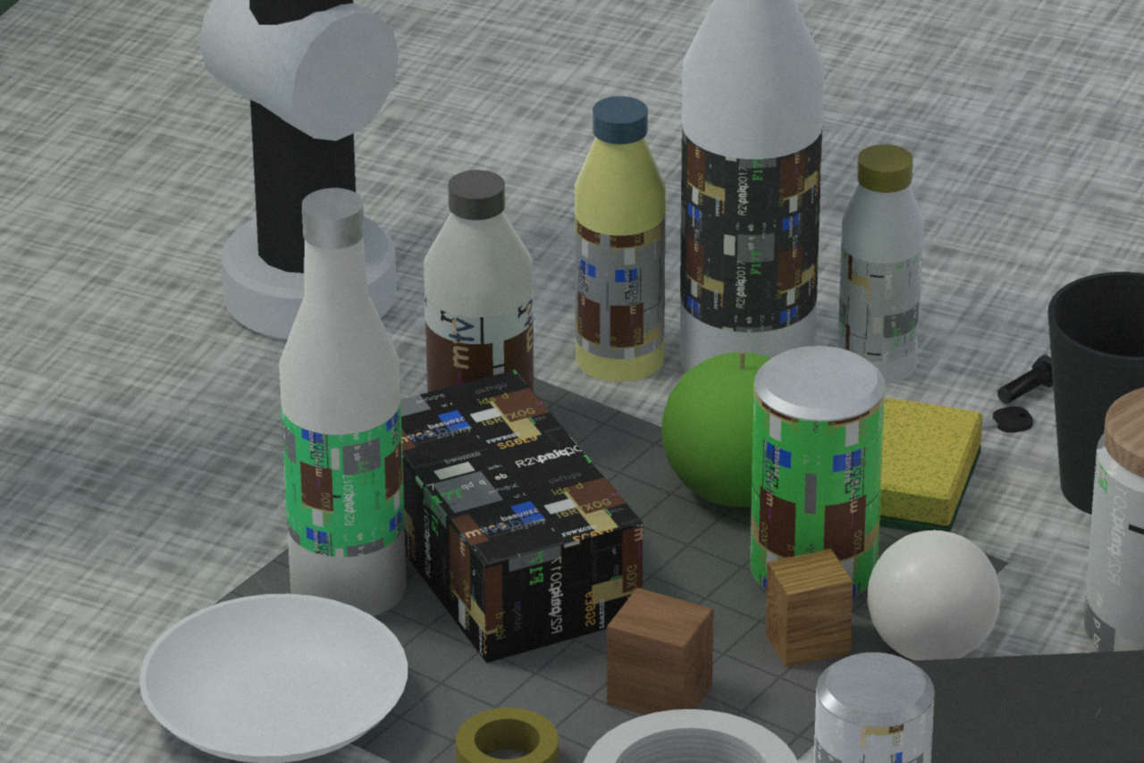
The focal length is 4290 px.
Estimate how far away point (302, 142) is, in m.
2.368
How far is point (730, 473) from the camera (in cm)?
223.9
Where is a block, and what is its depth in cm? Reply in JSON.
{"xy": [659, 654], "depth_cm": 210.6}
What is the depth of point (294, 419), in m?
2.142
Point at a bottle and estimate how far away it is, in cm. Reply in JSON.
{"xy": [477, 289], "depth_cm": 225.4}
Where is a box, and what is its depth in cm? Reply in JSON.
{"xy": [512, 518], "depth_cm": 216.6}
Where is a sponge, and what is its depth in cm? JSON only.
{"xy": [926, 464], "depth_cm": 226.7}
